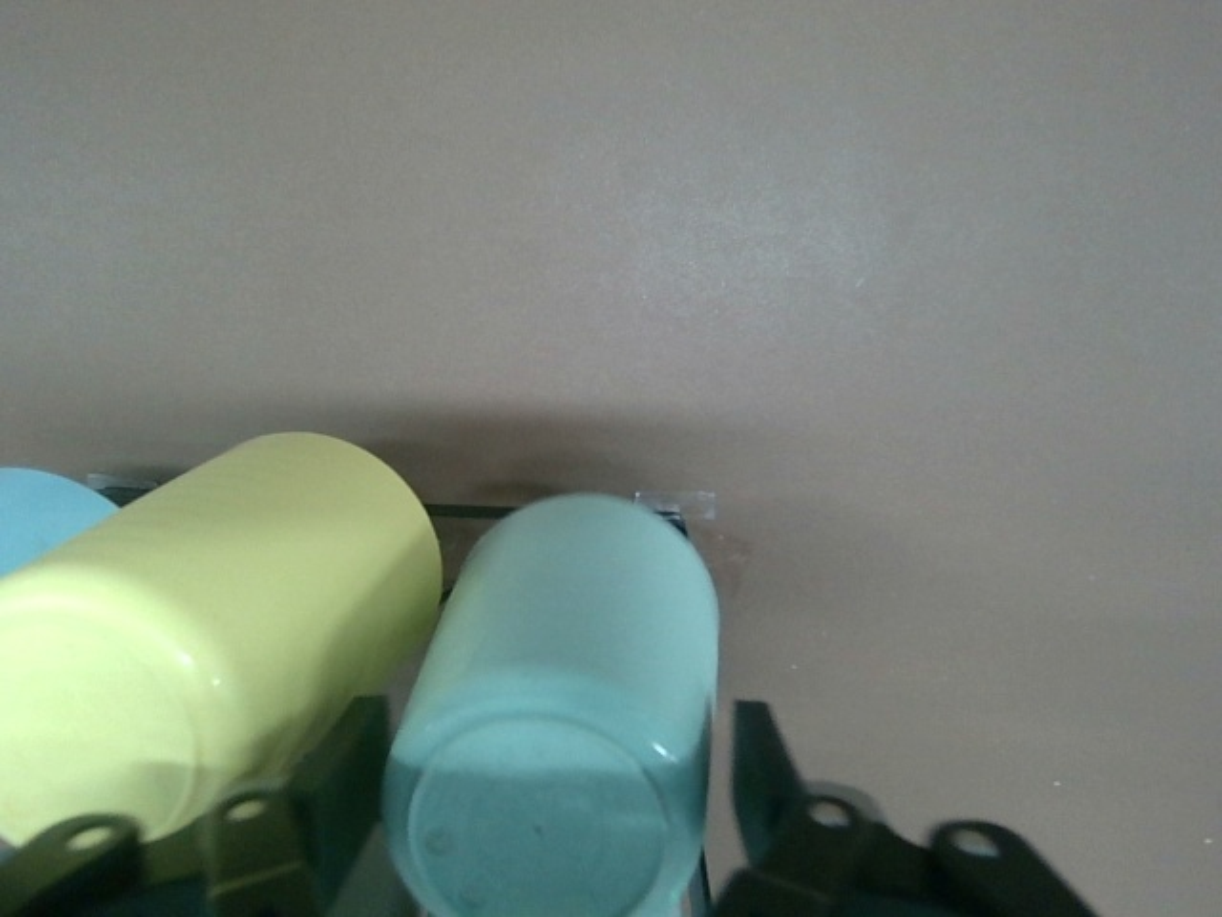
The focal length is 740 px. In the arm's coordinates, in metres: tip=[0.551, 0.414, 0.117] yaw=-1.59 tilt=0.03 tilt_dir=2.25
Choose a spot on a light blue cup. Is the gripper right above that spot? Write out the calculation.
Light blue cup: pixel (548, 763)
Spot straight below the gripper: (567, 730)
Error right in the image ≈ 0.000 m
Error up in the image ≈ 0.015 m (as if seen from straight overhead; perspective puts the point's pixel below the landing spot)
Image right, in the arm's axes = (cos(yaw), sin(yaw)) = (cos(-1.59), sin(-1.59)) = (-0.019, -1.000)
Image up, in the arm's axes = (-sin(yaw), cos(yaw)) = (1.000, -0.019)
Move = error right * image right + error up * image up = 0.000 * (-0.019, -1.000) + 0.015 * (1.000, -0.019) = (0.015, 0.000) m
Goal = tip + move = (0.551, 0.414) + (0.015, 0.000) = (0.566, 0.414) m
Length of the move = sqrt(0.015^2 + 0.000^2) = 0.015 m
Lined up (within 0.02 m)? 0.015 < 0.02, so yes
